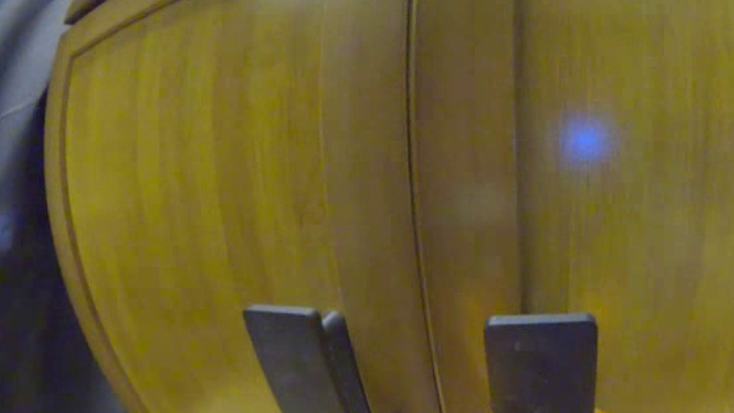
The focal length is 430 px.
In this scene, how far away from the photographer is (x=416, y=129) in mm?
136

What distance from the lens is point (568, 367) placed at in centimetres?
9.6

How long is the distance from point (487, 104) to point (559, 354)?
0.291 feet

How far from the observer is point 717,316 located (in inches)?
4.33

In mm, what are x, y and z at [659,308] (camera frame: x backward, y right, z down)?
(-120, 103, 42)

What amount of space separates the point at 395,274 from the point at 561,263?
0.192ft

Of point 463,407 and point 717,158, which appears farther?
point 463,407

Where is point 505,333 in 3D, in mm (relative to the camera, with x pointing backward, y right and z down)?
(-102, 35, 38)

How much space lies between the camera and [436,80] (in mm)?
130

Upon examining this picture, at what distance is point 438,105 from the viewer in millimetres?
132

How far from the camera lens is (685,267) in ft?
0.370

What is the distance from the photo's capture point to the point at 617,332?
12.8cm

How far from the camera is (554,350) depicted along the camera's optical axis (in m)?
0.097

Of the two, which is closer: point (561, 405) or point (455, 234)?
point (561, 405)

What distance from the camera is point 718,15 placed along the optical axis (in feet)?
0.293

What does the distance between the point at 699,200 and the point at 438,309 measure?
103 mm

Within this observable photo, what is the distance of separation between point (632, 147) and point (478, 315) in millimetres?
86

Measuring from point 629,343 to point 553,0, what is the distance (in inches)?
5.72

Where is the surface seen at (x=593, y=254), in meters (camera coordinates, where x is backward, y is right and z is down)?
(-0.126, 0.076, 0.018)

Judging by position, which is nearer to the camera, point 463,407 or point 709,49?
point 709,49

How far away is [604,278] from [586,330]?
43mm
